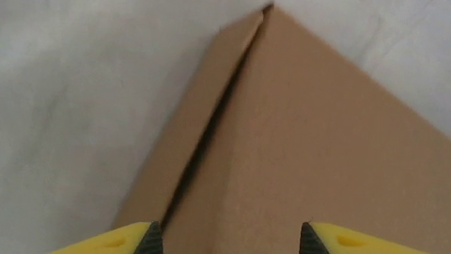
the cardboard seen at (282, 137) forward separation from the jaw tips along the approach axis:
0.065 m
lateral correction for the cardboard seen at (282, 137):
Right
